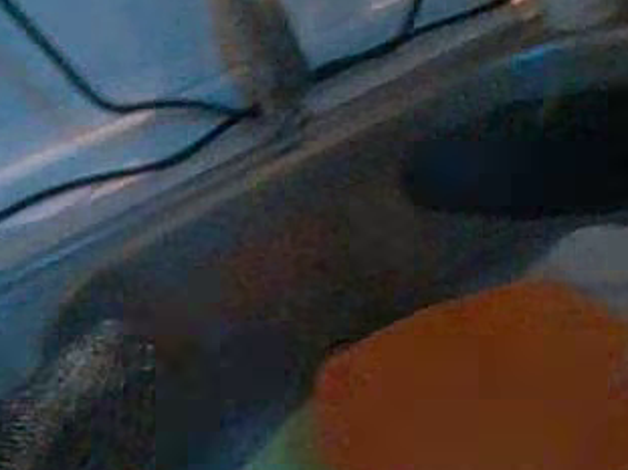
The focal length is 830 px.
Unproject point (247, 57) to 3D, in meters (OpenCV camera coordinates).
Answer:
(-0.043, -0.114, 0.548)

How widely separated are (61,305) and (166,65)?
0.680ft

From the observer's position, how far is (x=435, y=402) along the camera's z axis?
17.78 inches

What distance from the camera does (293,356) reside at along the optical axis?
0.532 metres

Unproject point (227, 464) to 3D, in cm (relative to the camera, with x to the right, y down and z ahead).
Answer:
(-5.3, 14.3, 49.2)

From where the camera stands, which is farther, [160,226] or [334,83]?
[334,83]

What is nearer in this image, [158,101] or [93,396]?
[93,396]

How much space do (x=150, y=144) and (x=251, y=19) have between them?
10.5 centimetres

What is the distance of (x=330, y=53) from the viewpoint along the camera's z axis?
2.091 ft

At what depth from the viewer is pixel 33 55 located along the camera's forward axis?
513 mm

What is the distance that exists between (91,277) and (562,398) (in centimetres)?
26.3

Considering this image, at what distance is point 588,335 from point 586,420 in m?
0.067

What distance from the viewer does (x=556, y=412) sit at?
1.375 feet

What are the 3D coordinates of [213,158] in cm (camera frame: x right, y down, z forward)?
(-6.5, -4.8, 54.4)

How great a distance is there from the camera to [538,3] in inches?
24.26

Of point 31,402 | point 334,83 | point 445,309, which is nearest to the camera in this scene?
point 31,402

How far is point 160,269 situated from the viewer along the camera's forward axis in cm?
47.5

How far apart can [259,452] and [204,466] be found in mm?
36

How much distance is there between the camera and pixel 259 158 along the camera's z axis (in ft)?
1.734

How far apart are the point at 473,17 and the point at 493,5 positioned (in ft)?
0.125

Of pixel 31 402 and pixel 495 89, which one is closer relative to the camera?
pixel 31 402

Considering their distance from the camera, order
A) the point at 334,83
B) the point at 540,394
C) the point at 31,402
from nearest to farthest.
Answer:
the point at 31,402 < the point at 540,394 < the point at 334,83

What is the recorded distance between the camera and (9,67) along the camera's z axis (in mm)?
506
